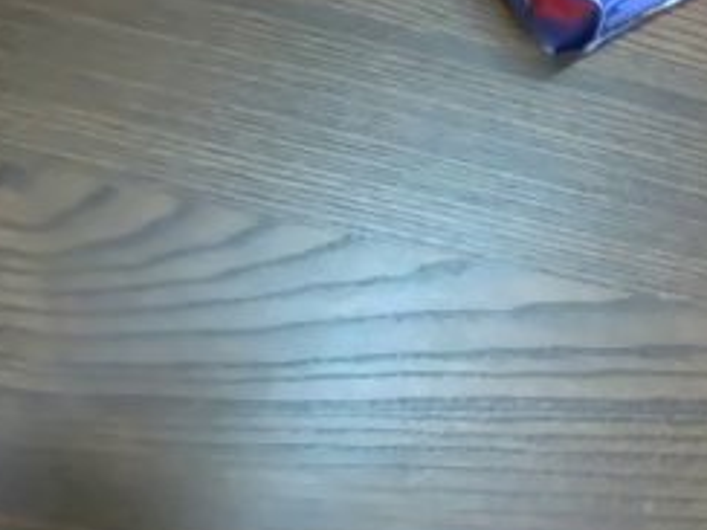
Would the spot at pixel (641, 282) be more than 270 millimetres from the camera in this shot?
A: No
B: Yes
B: Yes
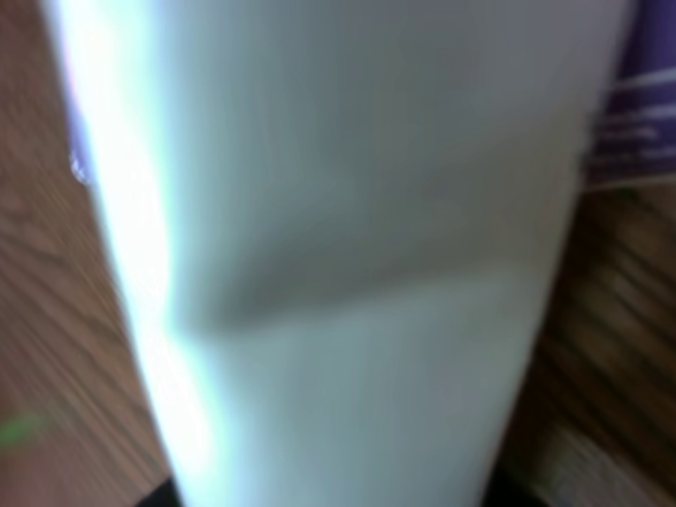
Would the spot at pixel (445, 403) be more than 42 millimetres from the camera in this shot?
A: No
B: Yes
B: Yes
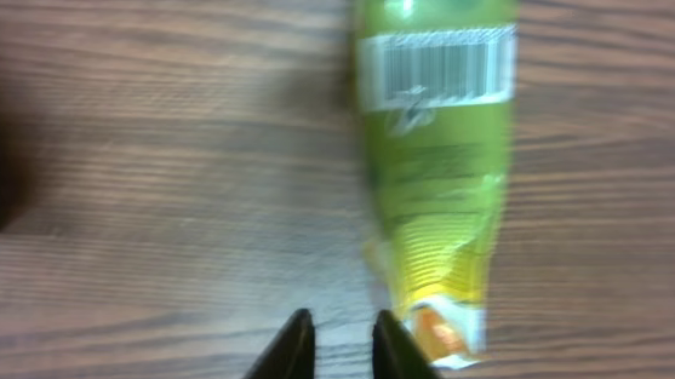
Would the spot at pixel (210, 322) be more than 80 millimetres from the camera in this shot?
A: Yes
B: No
A: Yes
